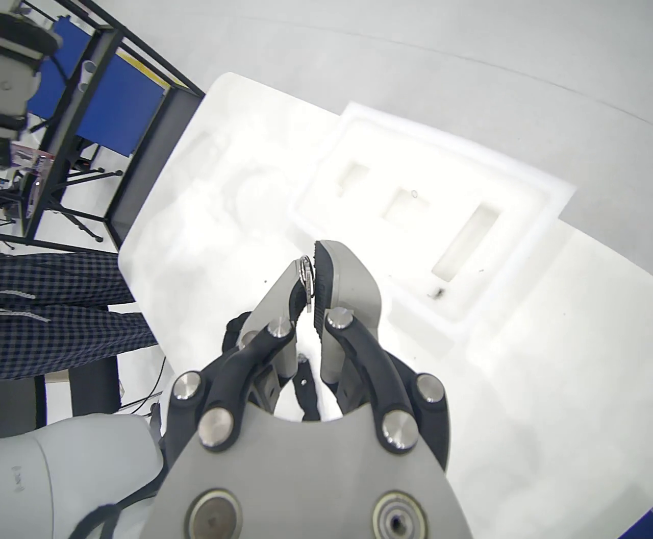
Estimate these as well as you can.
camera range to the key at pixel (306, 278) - 109 mm.
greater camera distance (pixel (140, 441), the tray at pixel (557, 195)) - Pixel (140, 441).
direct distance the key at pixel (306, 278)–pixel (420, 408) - 64 mm.
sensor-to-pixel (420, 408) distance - 62 mm.
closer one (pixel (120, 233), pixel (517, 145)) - Pixel (517, 145).
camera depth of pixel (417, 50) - 1049 mm.
